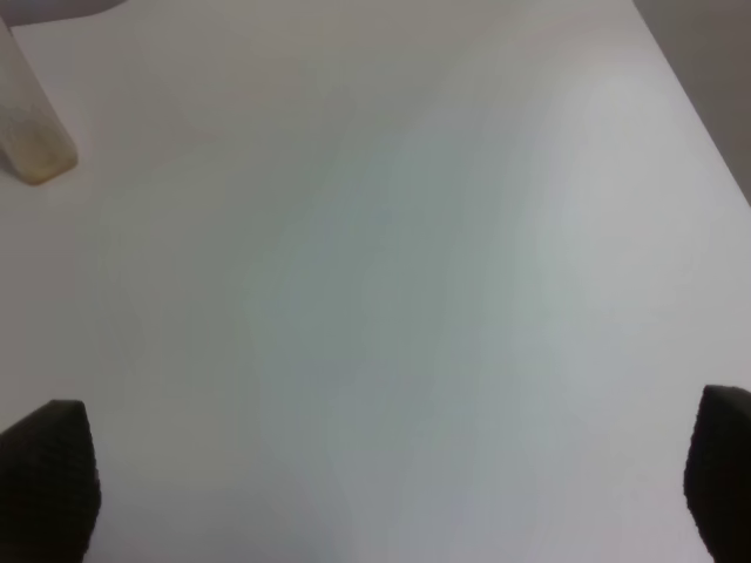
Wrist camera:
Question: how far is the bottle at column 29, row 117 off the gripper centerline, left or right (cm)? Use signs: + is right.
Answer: -21.9

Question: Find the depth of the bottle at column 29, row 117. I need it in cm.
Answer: 47.4

